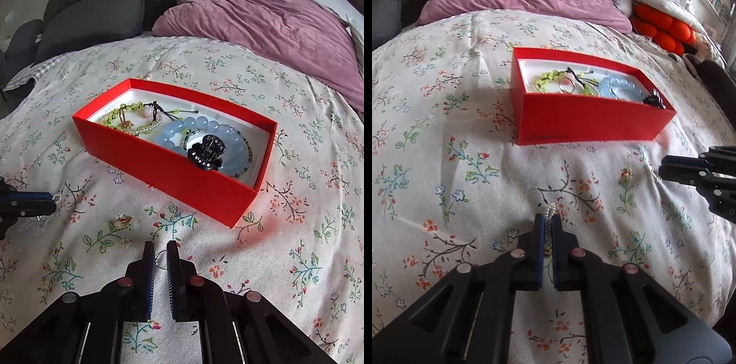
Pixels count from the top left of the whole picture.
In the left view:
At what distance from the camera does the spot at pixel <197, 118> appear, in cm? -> 16.0
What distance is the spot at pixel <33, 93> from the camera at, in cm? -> 42.7
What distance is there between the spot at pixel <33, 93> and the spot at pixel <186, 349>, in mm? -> 759
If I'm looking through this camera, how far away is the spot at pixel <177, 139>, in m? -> 0.159
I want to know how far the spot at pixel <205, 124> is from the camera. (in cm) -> 16.1
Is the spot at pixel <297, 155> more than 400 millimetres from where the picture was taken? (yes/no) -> no
